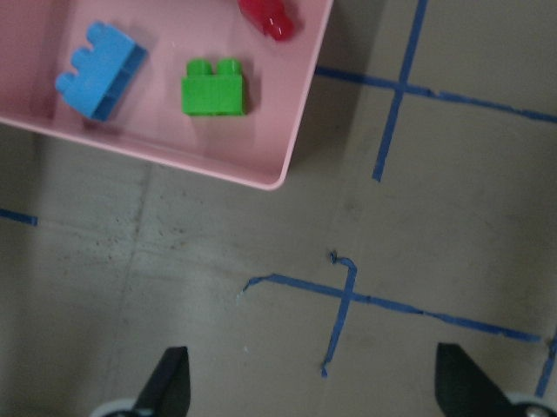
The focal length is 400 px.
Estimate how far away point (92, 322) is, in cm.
48.1
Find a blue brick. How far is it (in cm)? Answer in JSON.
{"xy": [107, 67], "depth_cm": 41.7}
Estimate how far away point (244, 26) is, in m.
0.43
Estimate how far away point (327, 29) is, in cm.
43.2
